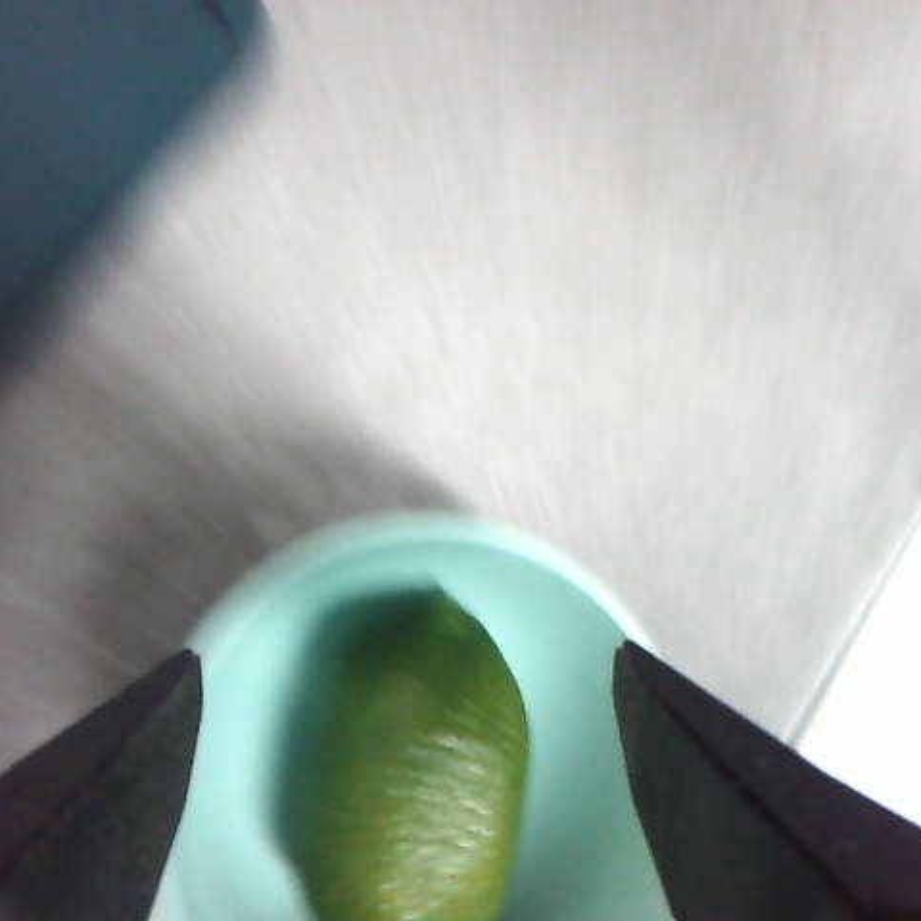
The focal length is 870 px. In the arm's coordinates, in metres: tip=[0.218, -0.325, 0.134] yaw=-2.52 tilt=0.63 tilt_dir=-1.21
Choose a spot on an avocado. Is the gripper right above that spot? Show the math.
Avocado: at (417, 785)
Going straight down, the gripper lands at: (353, 675)
Offset right in the image ≈ 0.012 m
Offset up in the image ≈ -0.022 m
Image right, in the arm's axes = (cos(yaw), sin(yaw)) = (cos(-2.52), sin(-2.52)) = (-0.813, -0.582)
Image up, in the arm's axes = (-sin(yaw), cos(yaw)) = (0.582, -0.813)
Move = offset right · image right + offset up · image up = 0.012 · (-0.813, -0.582) + (-0.022) · (0.582, -0.813) = (-0.023, 0.011) m
New position = tip + move = (0.218, -0.325) + (-0.023, 0.011) = (0.195, -0.314) m
Length of the move = √((-0.023)² + 0.011²) = 0.025 m
Lined up (within 0.02 m)? 0.025 ≥ 0.02, so no
